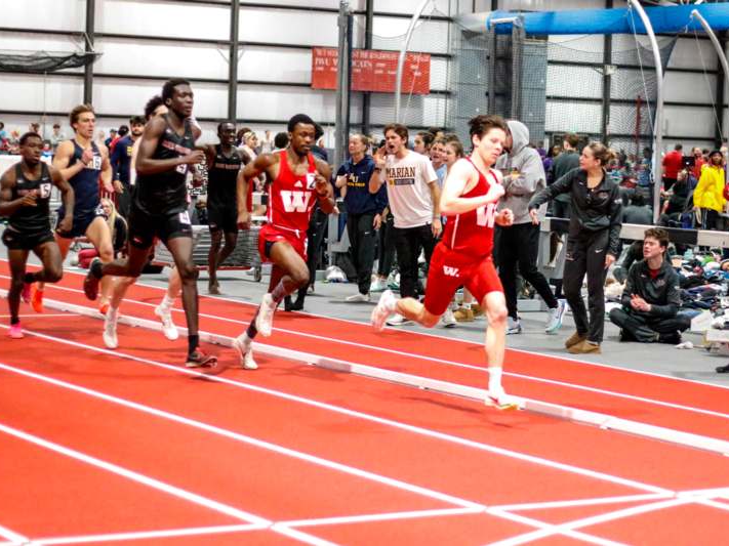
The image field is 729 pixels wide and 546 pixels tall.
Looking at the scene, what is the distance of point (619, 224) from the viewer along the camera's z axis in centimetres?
1104

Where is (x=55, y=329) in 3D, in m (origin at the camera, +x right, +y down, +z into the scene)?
(-2.91, 0.53, 11.28)

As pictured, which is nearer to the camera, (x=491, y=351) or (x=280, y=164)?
(x=491, y=351)

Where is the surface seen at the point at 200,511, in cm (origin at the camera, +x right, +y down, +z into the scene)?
(-73, 106, 529)

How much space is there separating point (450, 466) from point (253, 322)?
10.8 feet

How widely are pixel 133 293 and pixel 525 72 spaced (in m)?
7.18

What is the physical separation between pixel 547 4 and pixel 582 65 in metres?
2.96

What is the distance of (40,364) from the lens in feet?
30.6

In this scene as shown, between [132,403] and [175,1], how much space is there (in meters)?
27.8

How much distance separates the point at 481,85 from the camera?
1905 centimetres

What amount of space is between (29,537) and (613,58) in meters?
33.0

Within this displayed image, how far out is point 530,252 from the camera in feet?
39.3

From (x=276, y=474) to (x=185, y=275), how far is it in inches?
134

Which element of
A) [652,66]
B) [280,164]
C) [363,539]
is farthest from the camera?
[652,66]

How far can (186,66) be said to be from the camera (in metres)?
34.2

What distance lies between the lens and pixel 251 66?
114ft

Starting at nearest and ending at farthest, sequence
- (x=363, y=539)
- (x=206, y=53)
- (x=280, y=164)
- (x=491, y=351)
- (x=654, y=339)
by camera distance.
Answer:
1. (x=363, y=539)
2. (x=491, y=351)
3. (x=280, y=164)
4. (x=654, y=339)
5. (x=206, y=53)

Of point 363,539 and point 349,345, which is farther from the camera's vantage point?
point 349,345

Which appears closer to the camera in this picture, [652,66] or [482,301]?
[482,301]

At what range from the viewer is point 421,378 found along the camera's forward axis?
29.4 feet

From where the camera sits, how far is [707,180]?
956 inches

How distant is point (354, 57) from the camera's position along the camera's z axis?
33.9 meters

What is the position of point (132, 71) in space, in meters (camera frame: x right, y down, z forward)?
(-6.54, -5.70, 33.72)
